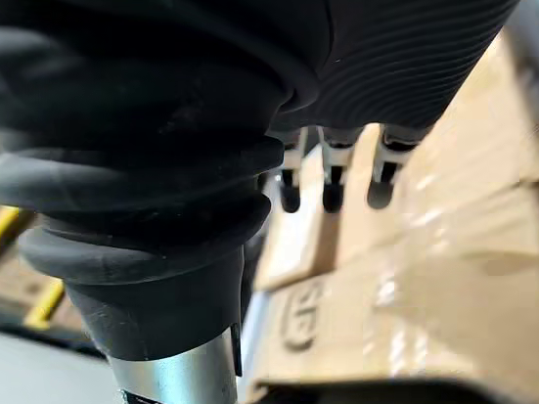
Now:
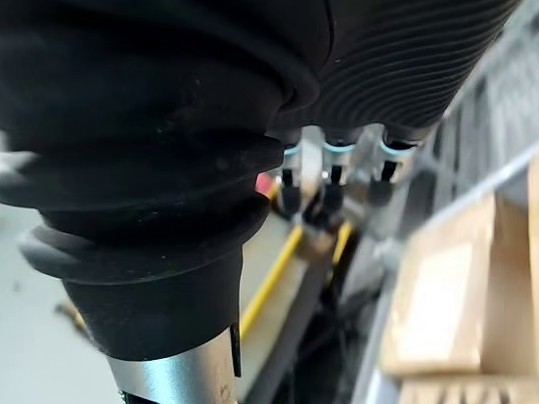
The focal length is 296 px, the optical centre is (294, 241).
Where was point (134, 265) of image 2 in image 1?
on the gripper
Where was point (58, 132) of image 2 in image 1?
on the gripper
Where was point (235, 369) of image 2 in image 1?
on the gripper
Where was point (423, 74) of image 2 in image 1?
on the gripper
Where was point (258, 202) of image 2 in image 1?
on the gripper
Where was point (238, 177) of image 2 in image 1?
on the gripper
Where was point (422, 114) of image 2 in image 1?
on the gripper
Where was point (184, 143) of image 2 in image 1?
on the gripper
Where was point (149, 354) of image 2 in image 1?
on the gripper
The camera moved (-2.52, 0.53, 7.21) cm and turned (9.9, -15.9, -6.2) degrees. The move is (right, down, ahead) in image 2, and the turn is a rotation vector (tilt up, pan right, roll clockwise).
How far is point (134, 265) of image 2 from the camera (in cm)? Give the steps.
In image 1: it moves with the camera, so can't triangulate
Depth by eye ~ 5.6 cm
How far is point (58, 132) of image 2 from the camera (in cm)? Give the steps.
In image 1: it moves with the camera, so can't triangulate
Depth by eye ~ 4.4 cm
